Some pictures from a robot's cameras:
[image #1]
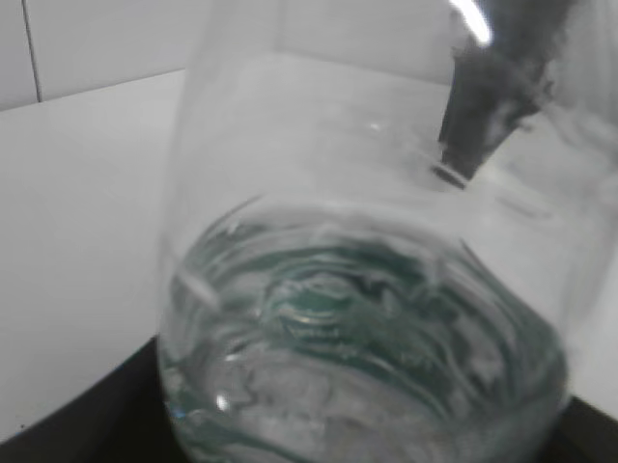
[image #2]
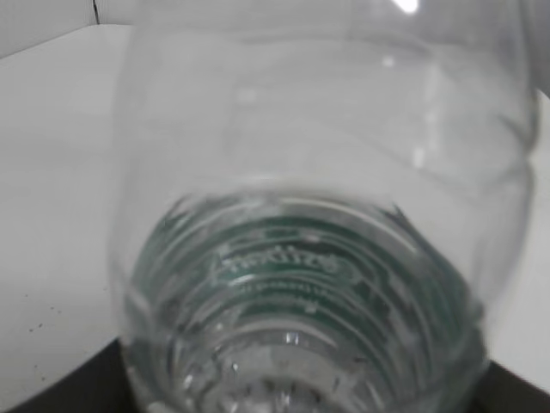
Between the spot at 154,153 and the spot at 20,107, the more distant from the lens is the spot at 20,107.
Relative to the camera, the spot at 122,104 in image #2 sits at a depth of 37 centimeters.
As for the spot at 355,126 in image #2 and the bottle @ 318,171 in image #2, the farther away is the spot at 355,126 in image #2.
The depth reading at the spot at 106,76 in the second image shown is 44 centimeters.
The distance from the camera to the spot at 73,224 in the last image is 23 centimeters.
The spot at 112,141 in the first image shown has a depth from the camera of 34 centimeters.
